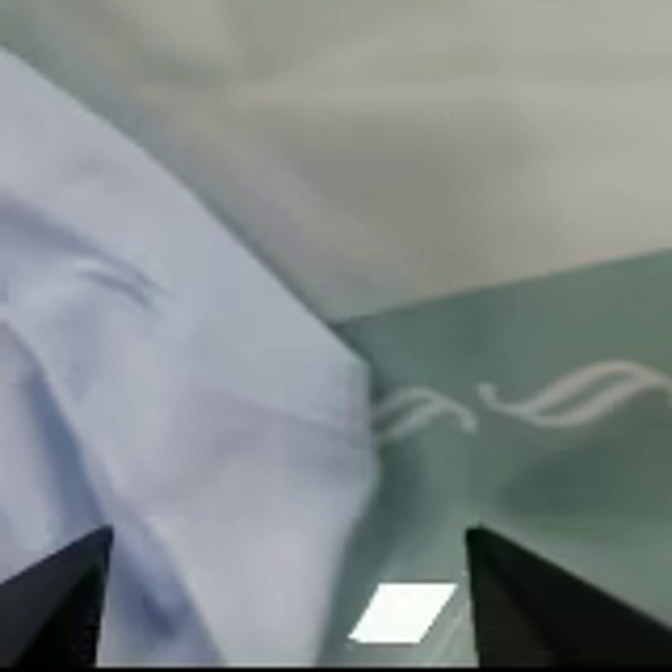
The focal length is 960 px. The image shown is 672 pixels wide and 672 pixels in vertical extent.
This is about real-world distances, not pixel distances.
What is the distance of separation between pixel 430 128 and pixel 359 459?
0.203 feet

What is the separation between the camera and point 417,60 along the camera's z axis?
140mm

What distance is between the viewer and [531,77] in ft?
0.437

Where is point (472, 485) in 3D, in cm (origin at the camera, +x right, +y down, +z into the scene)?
(2.3, 2.6, 16.5)

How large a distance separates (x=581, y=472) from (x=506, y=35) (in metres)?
0.067

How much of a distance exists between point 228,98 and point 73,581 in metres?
0.085

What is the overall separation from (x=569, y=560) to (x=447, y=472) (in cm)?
2.5

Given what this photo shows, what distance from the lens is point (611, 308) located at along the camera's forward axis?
0.461ft

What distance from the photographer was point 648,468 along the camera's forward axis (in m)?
0.147

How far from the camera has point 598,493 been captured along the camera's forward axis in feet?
0.503

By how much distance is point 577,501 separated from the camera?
0.511 ft

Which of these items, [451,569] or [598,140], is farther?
[451,569]

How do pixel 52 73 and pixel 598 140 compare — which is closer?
pixel 598 140

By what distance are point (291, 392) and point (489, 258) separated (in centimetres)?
4.7

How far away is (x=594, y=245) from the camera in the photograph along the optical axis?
0.453 ft

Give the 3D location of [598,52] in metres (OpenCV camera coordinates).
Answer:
(0.034, -0.037, 0.128)

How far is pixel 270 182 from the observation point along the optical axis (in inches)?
6.36

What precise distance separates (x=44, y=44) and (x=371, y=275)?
7.5 cm

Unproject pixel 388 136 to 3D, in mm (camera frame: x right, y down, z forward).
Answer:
(8, -30, 147)

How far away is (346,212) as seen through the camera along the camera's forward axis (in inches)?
6.16
